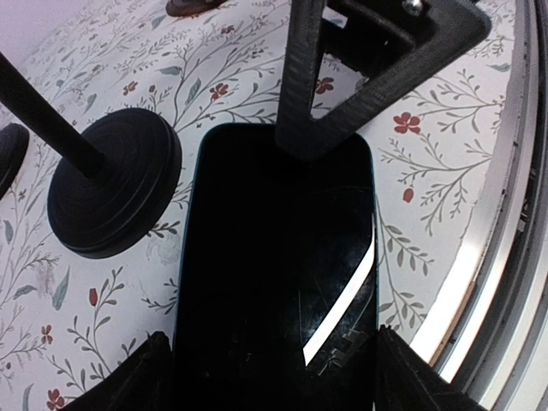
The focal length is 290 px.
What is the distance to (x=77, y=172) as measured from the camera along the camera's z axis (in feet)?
0.555

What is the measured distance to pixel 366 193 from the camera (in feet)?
0.350

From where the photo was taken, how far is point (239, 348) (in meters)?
0.090

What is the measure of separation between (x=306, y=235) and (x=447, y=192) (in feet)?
0.298

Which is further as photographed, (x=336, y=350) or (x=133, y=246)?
(x=133, y=246)

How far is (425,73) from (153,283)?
15.7 cm

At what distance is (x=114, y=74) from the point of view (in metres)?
0.248

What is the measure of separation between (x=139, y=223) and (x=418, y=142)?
16.7 centimetres

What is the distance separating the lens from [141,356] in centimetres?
7.3

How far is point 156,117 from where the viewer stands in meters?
0.183

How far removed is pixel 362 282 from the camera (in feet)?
0.317

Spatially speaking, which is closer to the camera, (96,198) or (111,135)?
(96,198)

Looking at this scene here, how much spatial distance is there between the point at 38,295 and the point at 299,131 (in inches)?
8.20

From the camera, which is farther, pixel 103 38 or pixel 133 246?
pixel 103 38

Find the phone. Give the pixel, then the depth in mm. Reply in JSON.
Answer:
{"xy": [274, 258], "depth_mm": 100}

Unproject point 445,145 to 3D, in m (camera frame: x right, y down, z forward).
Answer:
(0.103, -0.033, 0.149)

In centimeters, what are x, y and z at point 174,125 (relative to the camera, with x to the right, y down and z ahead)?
(-6.8, -5.4, 19.4)

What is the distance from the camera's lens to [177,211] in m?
0.163
